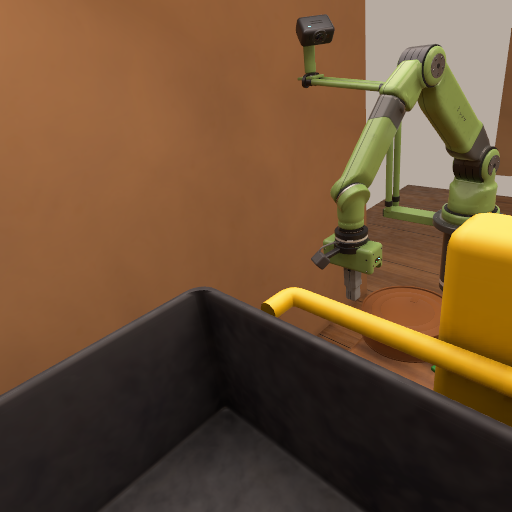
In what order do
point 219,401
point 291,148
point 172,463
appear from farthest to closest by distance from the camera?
1. point 291,148
2. point 219,401
3. point 172,463

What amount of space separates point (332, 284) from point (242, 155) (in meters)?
0.965

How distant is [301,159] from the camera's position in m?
1.682

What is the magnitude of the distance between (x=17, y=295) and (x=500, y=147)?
431.7cm

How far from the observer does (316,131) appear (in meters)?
1.708

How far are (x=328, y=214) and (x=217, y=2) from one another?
1033 mm

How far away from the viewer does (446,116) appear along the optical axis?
779 millimetres

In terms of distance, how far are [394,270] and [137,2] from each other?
2.136 metres

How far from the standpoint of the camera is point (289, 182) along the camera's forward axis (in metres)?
1.663

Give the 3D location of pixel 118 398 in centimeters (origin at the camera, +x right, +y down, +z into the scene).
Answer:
(-18.5, 19.2, 52.5)

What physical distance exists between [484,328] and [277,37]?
1.363m

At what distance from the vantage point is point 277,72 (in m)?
1.467

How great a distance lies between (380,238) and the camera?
3.052 meters

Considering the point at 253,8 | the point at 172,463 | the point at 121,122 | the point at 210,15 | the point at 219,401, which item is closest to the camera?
the point at 172,463

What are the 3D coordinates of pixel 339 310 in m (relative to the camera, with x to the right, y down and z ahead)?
(0.105, 0.068, 0.489)

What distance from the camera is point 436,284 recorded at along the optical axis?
2396 millimetres

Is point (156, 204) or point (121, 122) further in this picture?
point (156, 204)

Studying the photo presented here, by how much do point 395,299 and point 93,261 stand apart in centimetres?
83.4

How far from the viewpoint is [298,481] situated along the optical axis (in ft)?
1.799

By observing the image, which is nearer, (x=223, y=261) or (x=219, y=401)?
(x=219, y=401)

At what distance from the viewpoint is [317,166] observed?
177.2 centimetres

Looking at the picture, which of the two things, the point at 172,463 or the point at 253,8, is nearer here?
the point at 172,463

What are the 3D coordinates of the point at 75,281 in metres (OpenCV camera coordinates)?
(-0.516, 0.073, 1.116)
